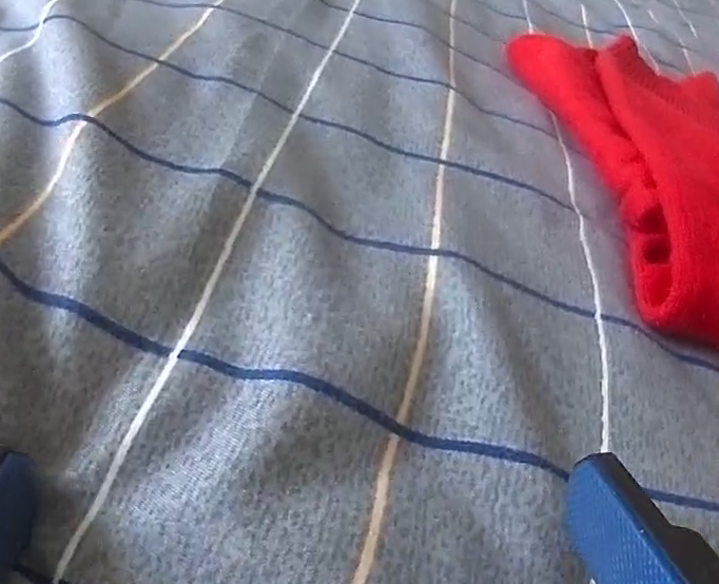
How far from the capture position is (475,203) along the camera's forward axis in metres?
0.190

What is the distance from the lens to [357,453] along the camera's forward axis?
0.387 ft

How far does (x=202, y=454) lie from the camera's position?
108 millimetres

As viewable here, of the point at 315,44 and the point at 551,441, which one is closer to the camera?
the point at 551,441

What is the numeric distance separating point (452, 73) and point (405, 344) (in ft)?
0.513

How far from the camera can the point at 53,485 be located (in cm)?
9.5

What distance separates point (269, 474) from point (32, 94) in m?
0.129

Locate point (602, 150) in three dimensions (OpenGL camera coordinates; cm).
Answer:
(9.1, 5.2, -22.6)

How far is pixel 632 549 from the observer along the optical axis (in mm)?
87

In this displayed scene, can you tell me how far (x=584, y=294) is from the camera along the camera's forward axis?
17.4 cm

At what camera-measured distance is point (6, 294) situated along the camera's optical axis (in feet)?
0.382

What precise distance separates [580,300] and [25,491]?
142mm

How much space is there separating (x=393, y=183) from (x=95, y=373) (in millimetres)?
103

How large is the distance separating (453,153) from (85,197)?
0.118m

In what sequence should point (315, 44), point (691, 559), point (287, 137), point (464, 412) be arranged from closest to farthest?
1. point (691, 559)
2. point (464, 412)
3. point (287, 137)
4. point (315, 44)

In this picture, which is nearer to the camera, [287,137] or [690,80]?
[287,137]

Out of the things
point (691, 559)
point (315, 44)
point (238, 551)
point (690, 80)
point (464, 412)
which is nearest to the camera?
point (691, 559)

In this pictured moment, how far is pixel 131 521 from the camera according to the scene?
0.095m

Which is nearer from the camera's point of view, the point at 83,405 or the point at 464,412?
the point at 83,405

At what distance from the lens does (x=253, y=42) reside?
0.732ft

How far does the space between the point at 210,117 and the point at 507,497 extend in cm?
13.0

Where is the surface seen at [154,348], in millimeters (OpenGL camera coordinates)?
(-39, -11, -120)

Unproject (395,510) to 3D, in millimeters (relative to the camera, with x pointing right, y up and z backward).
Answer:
(7, -39, -112)
